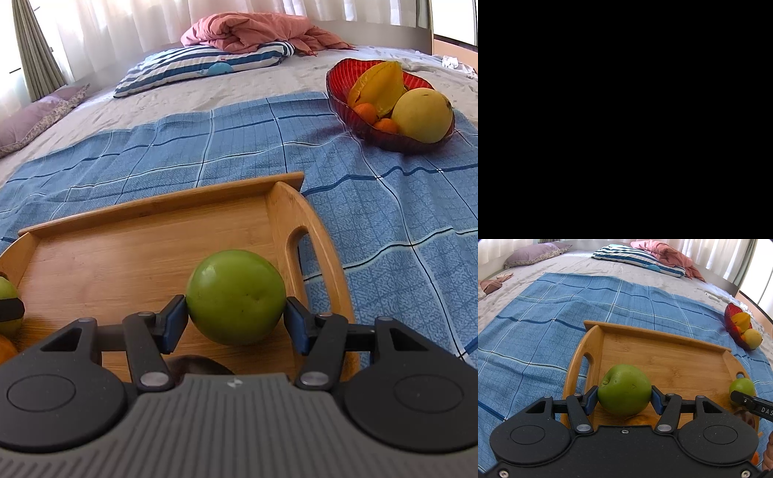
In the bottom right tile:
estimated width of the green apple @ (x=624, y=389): 2.1in
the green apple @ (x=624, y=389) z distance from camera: 4.8in
